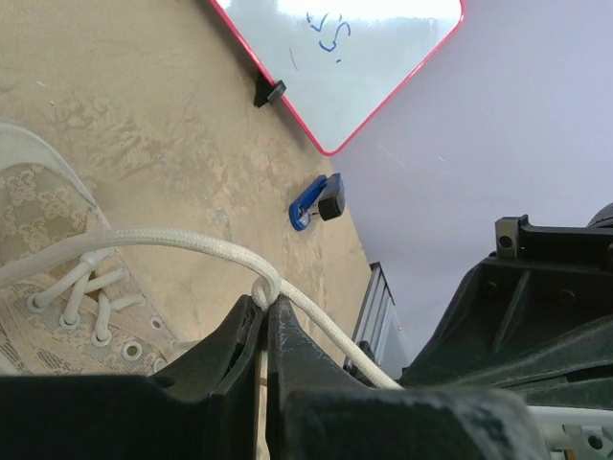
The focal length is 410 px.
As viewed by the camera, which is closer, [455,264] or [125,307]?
[125,307]

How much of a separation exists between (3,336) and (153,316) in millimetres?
68

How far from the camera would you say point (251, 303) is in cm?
12.8

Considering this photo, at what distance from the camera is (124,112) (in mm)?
311

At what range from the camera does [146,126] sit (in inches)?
12.97

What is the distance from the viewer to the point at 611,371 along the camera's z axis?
151 millimetres

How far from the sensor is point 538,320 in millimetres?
168

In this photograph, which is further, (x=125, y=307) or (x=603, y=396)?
(x=125, y=307)

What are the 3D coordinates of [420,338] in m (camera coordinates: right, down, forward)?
(0.229, 0.220, 0.840)

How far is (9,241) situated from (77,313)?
4.6 cm

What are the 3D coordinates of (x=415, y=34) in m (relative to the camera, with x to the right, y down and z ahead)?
(0.150, -0.270, 0.576)

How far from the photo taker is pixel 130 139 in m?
0.310

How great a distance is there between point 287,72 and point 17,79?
32.1 centimetres

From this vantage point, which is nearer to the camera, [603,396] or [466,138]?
[603,396]

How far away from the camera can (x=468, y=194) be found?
0.700 m

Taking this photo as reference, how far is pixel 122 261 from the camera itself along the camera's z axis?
8.48 inches

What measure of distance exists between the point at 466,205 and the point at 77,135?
2.007ft

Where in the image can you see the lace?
(164, 239)
